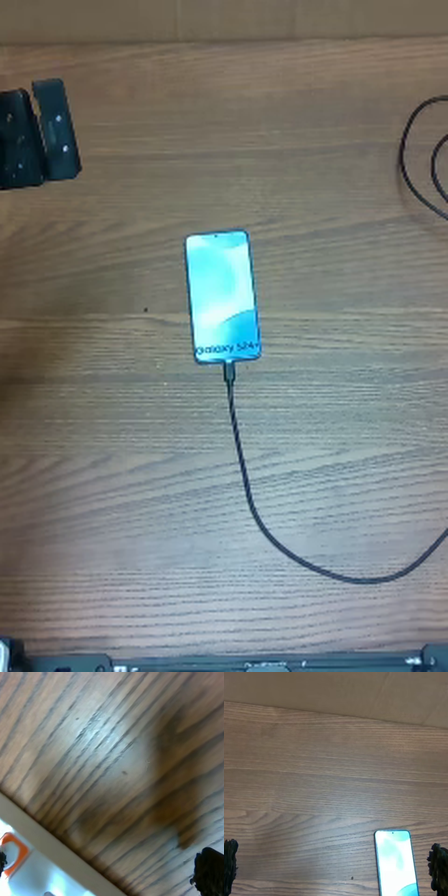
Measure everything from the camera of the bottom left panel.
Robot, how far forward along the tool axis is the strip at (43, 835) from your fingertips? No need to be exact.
0.02m from the fingertips.

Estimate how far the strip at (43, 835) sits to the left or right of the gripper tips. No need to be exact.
0.03m left, approximately.

